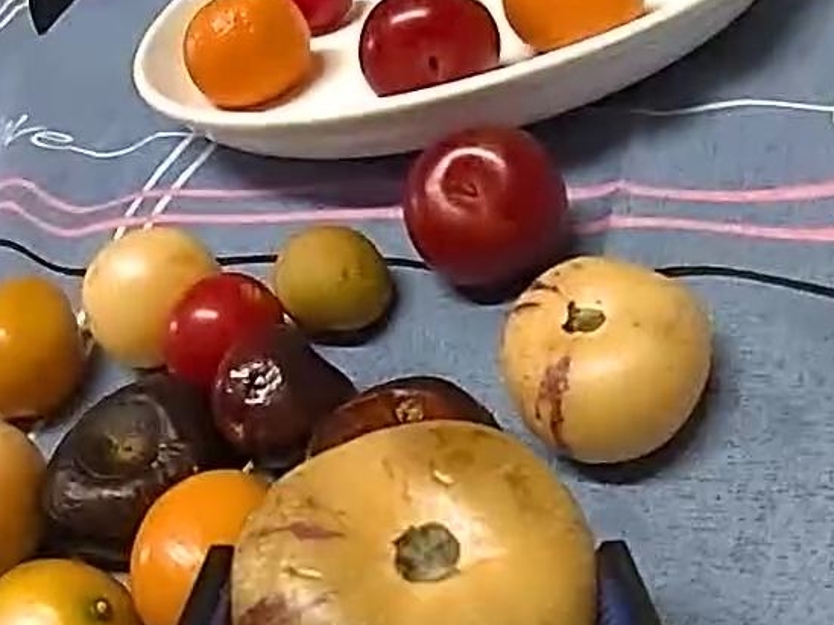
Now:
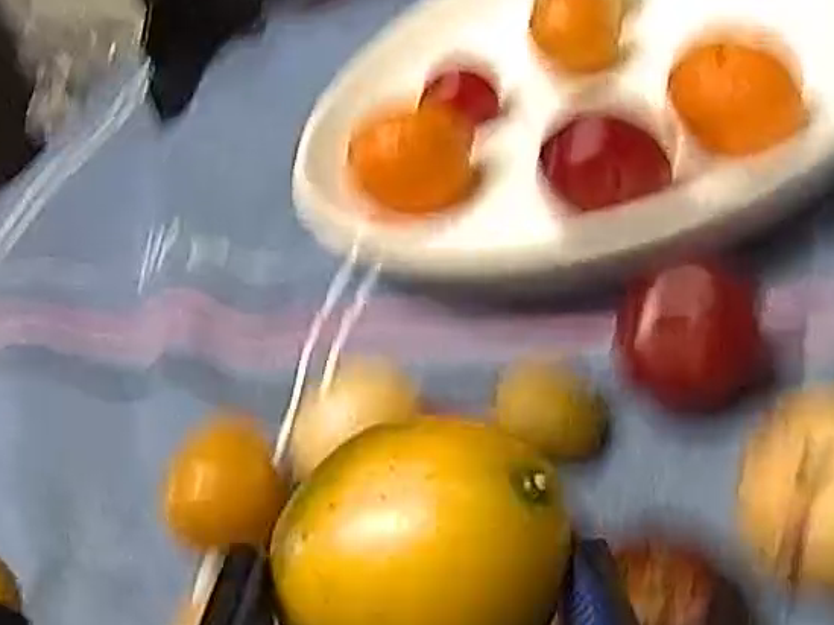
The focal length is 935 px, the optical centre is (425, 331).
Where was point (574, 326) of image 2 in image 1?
[382, 203]
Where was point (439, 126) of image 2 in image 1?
[279, 10]
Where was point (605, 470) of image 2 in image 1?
[386, 340]
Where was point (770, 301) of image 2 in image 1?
[577, 189]
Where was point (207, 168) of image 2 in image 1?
[65, 65]
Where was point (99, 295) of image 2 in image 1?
out of view
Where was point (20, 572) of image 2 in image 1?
out of view
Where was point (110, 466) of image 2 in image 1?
out of view
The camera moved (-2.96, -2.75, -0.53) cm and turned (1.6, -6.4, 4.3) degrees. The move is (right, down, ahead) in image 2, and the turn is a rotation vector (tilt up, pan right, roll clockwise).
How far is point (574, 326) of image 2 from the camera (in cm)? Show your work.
Match in image 1: (382, 203)
Lens distortion: small
With the camera's turn undone = (382, 203) rotated by (-1.6, 6.4, -4.3) degrees = (478, 229)
Parallax in y = 229 - 326 = -97 px
Pixels from centre = 229 - 331 = -102 px
Depth = (focal length * move down - pixels from centre * move ahead) / parallax = (935 * (-2.75) - (-102) * (-0.53)) / (-97) = (-2571.25 - 54.06) / (-97) = -2625.31 / (-97) = 27.1 cm
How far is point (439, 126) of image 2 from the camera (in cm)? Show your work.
Match in image 1: (279, 10)
Lens distortion: too large to triangulate
Depth ≈ 32.4 cm
